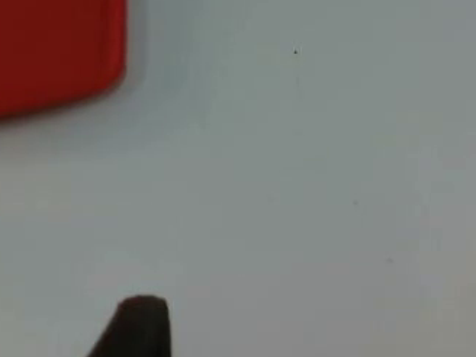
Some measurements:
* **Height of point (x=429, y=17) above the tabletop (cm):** 0.0
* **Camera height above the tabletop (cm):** 38.6
